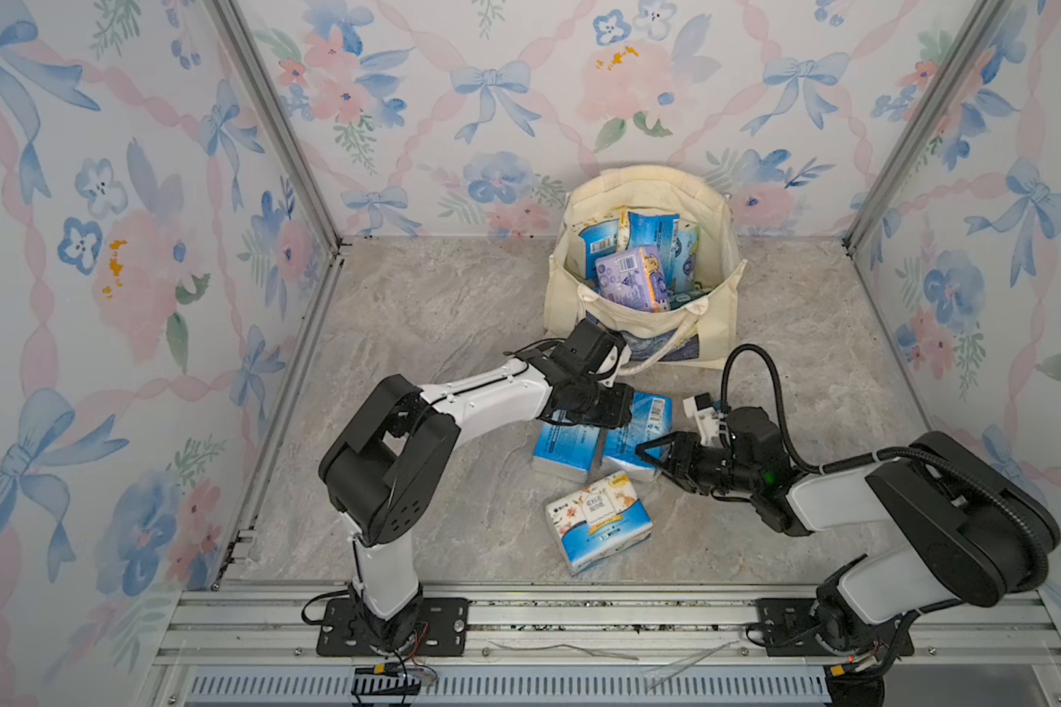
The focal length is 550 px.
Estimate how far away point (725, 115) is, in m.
1.039
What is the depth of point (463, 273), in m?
1.178
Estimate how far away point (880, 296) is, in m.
1.203
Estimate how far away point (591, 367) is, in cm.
75.1
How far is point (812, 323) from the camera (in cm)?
109.7
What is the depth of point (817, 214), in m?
1.233
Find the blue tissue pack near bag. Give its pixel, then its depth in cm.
(600, 239), 95.4 cm
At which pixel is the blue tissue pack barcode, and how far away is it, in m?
(643, 230), 0.904 m
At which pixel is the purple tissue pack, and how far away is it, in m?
(640, 277), 0.852 m
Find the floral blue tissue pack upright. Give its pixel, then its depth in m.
(685, 237), 0.966 m
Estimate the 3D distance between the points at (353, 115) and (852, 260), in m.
1.119
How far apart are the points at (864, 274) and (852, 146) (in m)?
0.315
